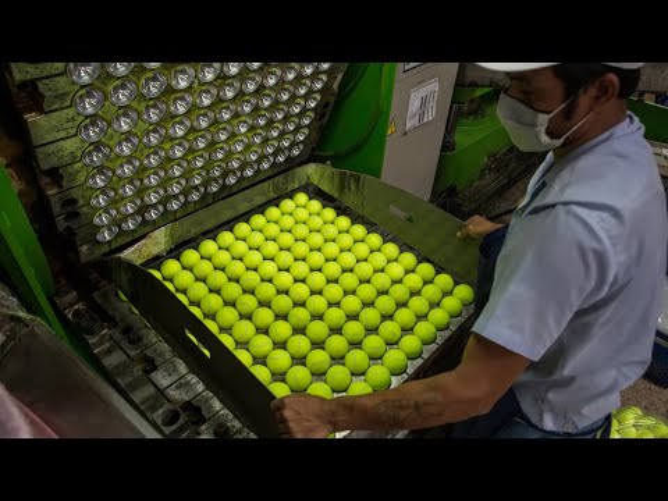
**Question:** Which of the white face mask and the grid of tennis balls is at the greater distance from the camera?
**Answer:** grid of tennis balls

